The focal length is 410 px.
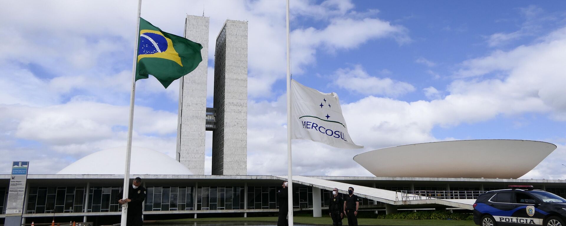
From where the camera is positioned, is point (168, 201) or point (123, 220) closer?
point (123, 220)

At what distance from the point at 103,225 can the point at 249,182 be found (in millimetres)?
14273

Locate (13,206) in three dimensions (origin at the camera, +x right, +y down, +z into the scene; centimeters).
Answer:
(-918, 319, 1412)

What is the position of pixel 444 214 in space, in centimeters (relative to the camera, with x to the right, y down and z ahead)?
(784, 493, 2012)

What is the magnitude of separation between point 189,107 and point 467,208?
5453 cm

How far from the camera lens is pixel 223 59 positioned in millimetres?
73125

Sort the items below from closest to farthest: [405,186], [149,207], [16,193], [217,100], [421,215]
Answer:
[16,193]
[421,215]
[149,207]
[405,186]
[217,100]

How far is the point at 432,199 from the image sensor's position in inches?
770

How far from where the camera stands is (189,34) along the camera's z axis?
68.9 metres

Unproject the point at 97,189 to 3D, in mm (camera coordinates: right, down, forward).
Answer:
(-14469, 5985, 32344)

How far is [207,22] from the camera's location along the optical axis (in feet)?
232

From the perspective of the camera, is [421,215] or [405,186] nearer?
[421,215]

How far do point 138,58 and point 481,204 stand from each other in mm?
10448

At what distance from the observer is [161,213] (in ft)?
105

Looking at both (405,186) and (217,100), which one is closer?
(405,186)

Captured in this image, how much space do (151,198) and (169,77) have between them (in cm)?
2545

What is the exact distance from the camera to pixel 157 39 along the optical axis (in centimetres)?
971

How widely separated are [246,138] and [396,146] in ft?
114

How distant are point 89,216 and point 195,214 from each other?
8.86 m

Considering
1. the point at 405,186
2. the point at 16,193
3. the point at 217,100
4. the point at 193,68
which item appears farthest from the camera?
the point at 217,100

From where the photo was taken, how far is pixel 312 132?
9164 mm

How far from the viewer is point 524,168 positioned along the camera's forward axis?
37.9m

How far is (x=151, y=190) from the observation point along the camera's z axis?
108ft
